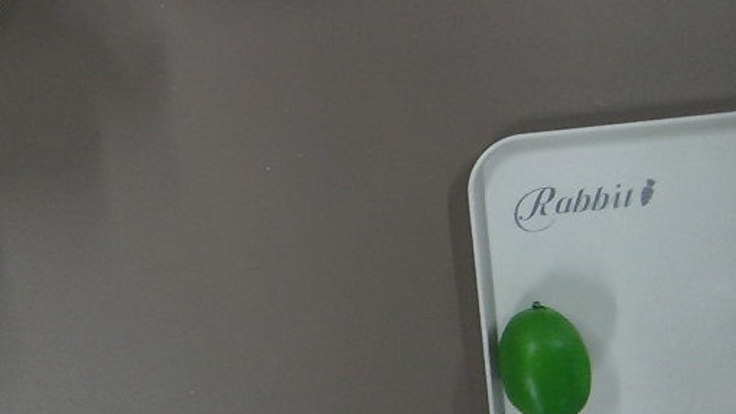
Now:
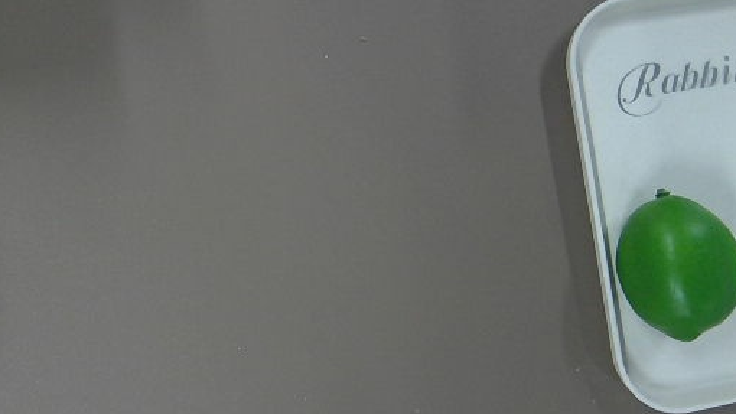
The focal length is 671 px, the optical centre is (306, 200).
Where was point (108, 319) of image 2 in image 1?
[92, 364]
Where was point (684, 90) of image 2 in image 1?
[576, 211]
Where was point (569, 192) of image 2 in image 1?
[466, 291]
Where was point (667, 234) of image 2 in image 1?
[531, 343]
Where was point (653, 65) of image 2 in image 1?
[549, 189]
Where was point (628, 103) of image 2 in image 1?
[524, 220]
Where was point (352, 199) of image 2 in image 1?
[285, 285]
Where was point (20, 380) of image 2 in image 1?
[27, 403]
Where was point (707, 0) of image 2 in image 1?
[605, 135]
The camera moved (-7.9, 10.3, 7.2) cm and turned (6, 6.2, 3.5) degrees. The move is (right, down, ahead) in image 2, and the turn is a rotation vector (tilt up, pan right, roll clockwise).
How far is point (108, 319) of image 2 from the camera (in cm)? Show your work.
In image 1: (92, 364)
Lens distortion: small
With the camera's turn undone = (92, 364) rotated by (-6, -6.2, -3.5) degrees = (14, 466)
Disparity in y = 466 - 319 = 147 px
Pixels from centre = 466 - 200 = 266 px
Depth = (focal length * move down - pixels from centre * move ahead) / disparity = (671 * 10.3 - 266 * 7.2) / 147 = (6911.3 - 1915.2) / 147 = 4996.1 / 147 = 34.0 cm
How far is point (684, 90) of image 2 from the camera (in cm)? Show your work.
In image 1: (576, 211)
Lens distortion: small
With the camera's turn undone = (576, 211) rotated by (-6, -6.2, -3.5) degrees = (498, 266)
Disparity in x = 498 - 684 = -186 px
Pixels from centre = 498 - 306 = 192 px
Depth = (focal length * move right - pixels from centre * move ahead) / disparity = (671 * (-7.9) - 192 * 7.2) / (-186) = (-5300.9 - 1382.4) / (-186) = -6683.3 / (-186) = 35.9 cm
